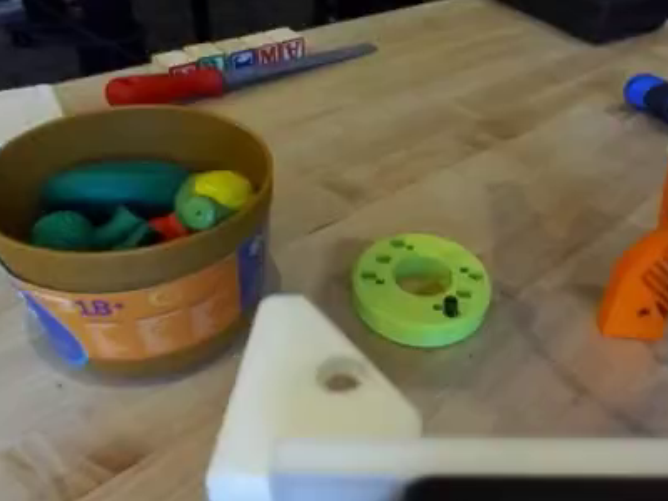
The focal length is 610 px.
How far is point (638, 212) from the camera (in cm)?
50.5
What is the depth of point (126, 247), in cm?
29.9
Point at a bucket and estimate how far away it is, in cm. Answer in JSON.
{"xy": [139, 309], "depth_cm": 28.0}
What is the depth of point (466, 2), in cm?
88.4
